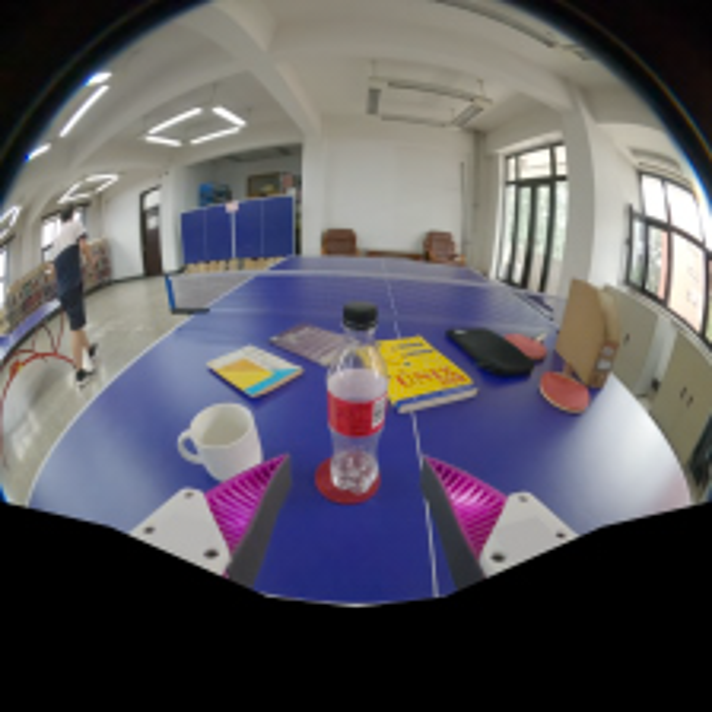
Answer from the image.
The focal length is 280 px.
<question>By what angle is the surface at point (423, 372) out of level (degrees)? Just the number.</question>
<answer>2</answer>
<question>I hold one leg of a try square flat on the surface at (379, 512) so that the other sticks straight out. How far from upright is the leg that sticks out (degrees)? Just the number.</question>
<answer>0</answer>
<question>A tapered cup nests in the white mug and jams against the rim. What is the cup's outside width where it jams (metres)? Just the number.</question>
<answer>0.078</answer>
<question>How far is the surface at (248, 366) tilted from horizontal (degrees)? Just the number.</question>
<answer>1</answer>
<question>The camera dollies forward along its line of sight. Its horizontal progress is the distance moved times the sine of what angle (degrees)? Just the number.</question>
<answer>62</answer>
